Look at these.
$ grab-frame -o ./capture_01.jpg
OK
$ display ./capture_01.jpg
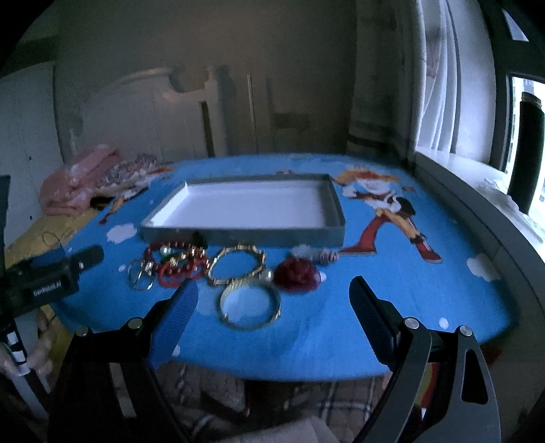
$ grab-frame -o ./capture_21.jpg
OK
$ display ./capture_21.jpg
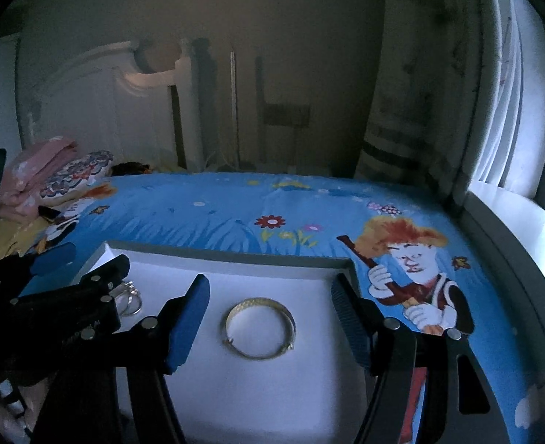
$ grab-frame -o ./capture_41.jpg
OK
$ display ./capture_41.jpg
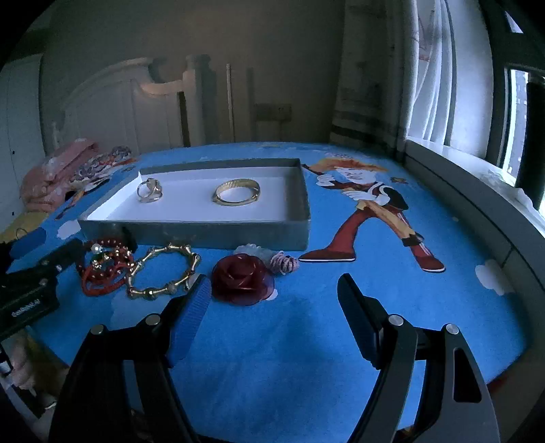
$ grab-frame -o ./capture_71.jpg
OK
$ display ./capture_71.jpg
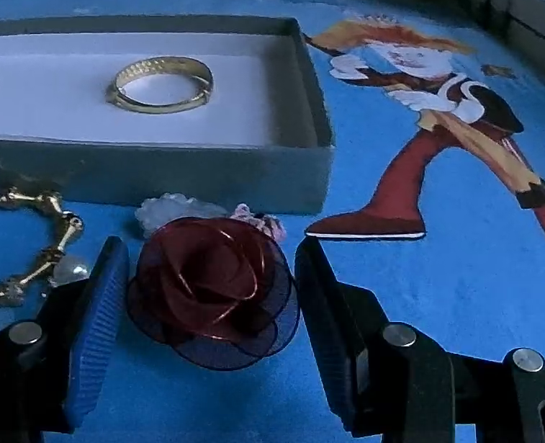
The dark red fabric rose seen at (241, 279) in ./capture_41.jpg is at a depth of 137mm.
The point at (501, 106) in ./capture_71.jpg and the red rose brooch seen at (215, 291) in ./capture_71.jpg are 275mm apart.
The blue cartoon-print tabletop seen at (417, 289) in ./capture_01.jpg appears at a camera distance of 186mm.
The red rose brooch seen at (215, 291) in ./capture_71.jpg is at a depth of 107mm.
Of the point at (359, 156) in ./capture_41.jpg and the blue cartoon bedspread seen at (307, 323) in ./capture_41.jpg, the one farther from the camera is the point at (359, 156) in ./capture_41.jpg.
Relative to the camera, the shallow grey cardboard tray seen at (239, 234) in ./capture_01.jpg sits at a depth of 258mm.
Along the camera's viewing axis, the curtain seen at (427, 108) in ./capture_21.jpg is 428mm out.
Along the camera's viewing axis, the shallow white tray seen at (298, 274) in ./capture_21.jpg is 224mm out.
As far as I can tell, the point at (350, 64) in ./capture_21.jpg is 648mm from the camera.
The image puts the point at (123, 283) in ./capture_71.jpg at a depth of 117mm.
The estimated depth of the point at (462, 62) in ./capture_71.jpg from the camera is 350mm.
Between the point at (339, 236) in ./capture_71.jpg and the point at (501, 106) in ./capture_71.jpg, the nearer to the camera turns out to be the point at (339, 236) in ./capture_71.jpg.
